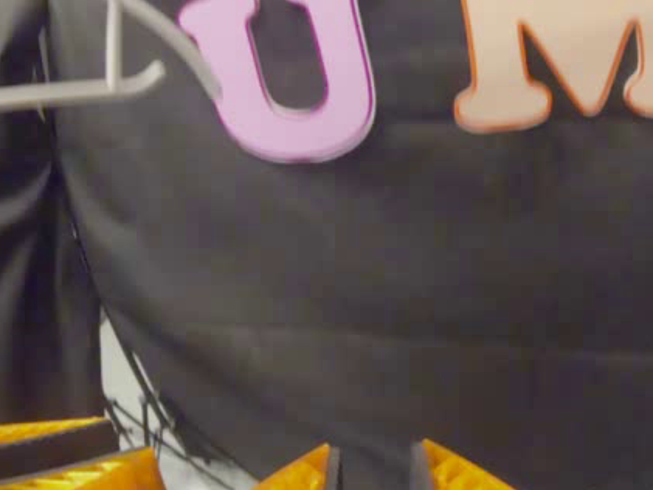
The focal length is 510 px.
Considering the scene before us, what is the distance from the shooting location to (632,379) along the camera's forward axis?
61.4cm

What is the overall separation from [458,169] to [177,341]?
0.593 meters

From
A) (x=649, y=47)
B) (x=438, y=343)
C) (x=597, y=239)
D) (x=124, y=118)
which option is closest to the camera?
(x=649, y=47)

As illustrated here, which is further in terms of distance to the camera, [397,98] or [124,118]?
[124,118]

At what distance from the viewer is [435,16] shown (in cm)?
52.6

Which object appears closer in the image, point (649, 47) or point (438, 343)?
point (649, 47)

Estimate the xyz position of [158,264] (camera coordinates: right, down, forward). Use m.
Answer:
(-0.294, 0.038, 0.834)

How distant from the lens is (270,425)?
34.19 inches

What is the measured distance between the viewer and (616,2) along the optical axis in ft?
1.386

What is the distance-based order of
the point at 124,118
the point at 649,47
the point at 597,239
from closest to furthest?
the point at 649,47
the point at 597,239
the point at 124,118

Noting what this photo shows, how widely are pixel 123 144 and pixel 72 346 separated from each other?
0.438m

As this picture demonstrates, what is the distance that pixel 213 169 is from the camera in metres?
0.750

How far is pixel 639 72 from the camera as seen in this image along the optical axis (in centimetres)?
45.2

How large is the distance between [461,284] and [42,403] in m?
0.764

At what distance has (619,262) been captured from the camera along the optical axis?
561 millimetres

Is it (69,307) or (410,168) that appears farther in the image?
(69,307)

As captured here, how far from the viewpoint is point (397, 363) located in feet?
2.414

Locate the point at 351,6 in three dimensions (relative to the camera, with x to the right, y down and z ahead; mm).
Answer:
(26, -341, 560)

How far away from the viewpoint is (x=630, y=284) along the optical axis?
0.565 metres

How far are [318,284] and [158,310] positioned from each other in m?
0.317

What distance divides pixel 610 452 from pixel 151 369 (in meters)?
0.873

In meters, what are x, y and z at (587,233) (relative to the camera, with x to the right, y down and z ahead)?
(0.328, -0.017, 0.565)

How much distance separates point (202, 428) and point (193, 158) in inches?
23.51
